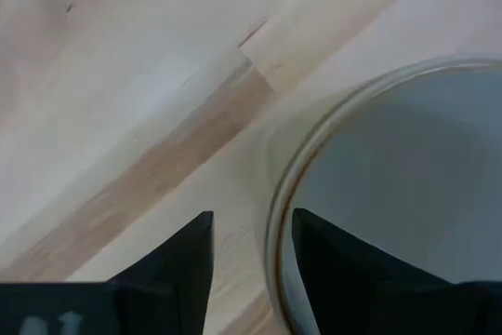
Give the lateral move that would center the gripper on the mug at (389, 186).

9.1 cm right

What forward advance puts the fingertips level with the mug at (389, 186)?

7.4 cm

